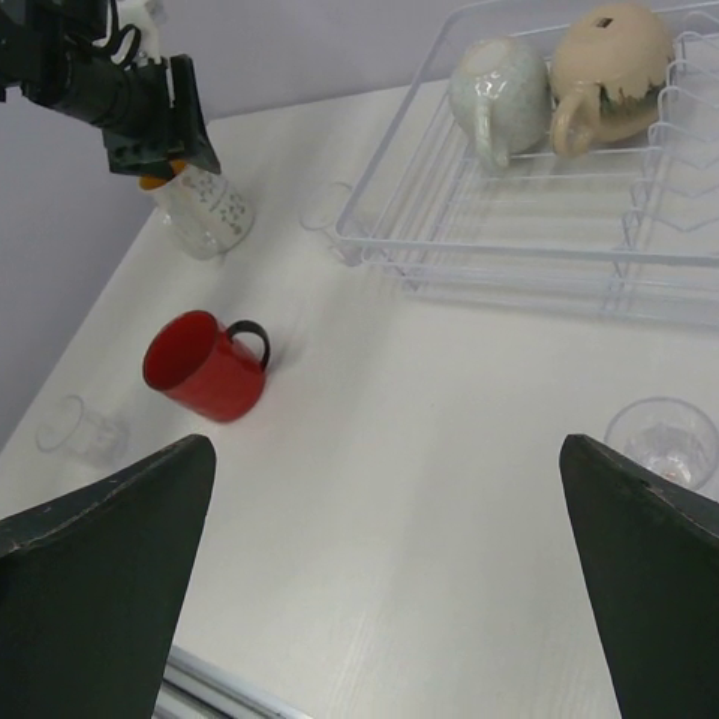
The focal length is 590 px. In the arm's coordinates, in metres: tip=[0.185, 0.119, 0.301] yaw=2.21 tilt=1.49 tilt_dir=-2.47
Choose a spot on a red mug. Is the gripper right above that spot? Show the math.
Red mug: pixel (214, 393)
Where the gripper would land: (580, 640)
Gap right in the image ≈ -0.292 m
Gap up in the image ≈ 0.229 m
Image right, in the arm's axes = (cos(yaw), sin(yaw)) = (cos(2.21), sin(2.21)) = (-0.597, 0.803)
Image up, in the arm's axes = (-sin(yaw), cos(yaw)) = (-0.803, -0.597)
Move = gap right * image right + gap up * image up = -0.292 * (-0.597, 0.803) + 0.229 * (-0.803, -0.597) = (-0.010, -0.371) m
Goal = tip + move = (0.185, 0.119) + (-0.010, -0.371) = (0.175, -0.252) m
Length of the move = sqrt((-0.010)^2 + (-0.371)^2) = 0.371 m
Lined up (within 0.02 m)? 0.371 >= 0.02, so no
